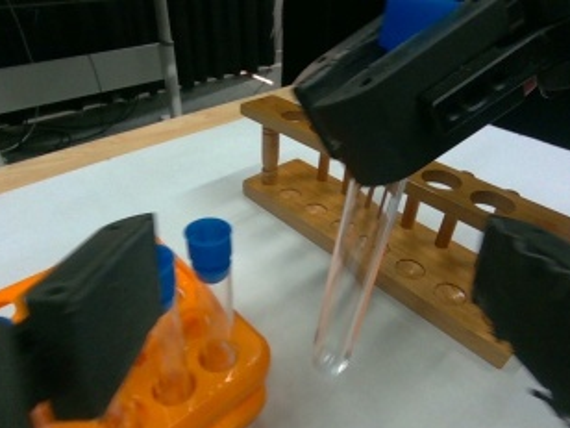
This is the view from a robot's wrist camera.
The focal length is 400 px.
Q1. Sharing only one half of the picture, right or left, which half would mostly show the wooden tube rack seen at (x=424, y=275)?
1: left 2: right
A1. 2

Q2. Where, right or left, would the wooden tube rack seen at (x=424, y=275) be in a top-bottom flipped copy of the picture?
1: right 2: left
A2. 1

